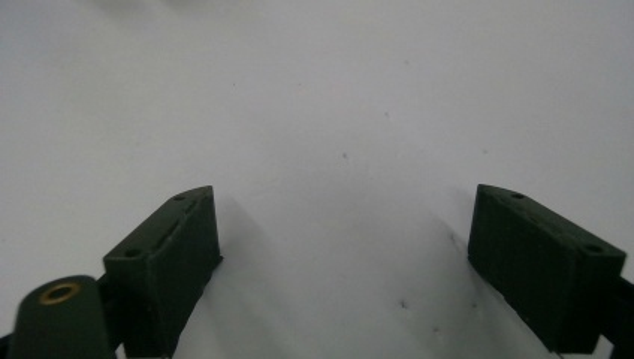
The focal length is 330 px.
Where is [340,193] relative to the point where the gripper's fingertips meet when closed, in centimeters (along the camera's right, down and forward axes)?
(-0.1, -0.1, 0.1)

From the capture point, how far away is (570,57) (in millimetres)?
149

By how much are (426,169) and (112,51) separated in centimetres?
14.4

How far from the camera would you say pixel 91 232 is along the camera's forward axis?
0.105m

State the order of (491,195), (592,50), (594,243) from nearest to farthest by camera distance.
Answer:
(594,243) → (491,195) → (592,50)

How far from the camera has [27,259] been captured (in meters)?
0.101

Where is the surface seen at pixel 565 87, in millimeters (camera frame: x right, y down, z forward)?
(108, -40, 140)

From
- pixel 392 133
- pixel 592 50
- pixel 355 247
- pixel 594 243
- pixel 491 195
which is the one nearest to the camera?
pixel 594 243

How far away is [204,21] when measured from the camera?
15.5 cm

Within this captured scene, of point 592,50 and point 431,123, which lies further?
point 592,50

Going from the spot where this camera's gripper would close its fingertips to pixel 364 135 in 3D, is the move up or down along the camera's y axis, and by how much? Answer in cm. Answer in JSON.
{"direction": "up", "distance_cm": 2.3}

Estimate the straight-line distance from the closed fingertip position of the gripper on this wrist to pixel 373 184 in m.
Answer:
0.012

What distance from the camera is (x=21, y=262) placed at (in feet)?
0.330

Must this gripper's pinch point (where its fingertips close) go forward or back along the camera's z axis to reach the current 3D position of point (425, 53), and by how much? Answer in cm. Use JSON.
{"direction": "forward", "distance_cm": 3.5}

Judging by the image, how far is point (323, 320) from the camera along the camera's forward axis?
9.4 cm

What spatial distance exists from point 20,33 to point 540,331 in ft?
0.727

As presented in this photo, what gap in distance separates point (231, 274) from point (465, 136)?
0.325ft

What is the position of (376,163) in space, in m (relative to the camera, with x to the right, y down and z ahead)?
(0.022, -0.006, 0.119)

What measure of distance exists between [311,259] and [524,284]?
0.057 meters

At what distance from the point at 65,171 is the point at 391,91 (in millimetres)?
127

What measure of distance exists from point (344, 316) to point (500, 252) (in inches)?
1.80

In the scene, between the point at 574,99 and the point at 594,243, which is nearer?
the point at 594,243

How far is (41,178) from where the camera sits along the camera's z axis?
114 millimetres

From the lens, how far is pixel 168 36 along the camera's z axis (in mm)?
149

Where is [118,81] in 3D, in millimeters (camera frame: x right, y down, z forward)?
(-83, -41, 135)

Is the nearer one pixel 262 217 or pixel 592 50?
pixel 262 217

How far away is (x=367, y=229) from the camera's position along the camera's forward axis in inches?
4.23
